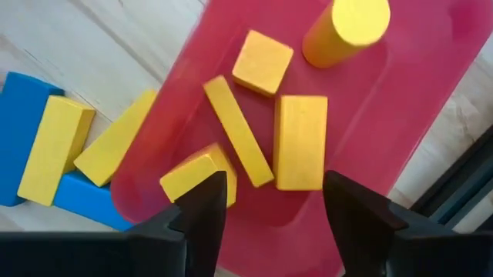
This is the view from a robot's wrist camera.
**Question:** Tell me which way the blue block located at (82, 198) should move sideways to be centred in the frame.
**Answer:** Right

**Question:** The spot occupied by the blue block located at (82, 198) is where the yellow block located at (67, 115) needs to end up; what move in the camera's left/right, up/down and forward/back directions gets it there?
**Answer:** Right 6 millimetres, then down 58 millimetres, then forward 7 millimetres

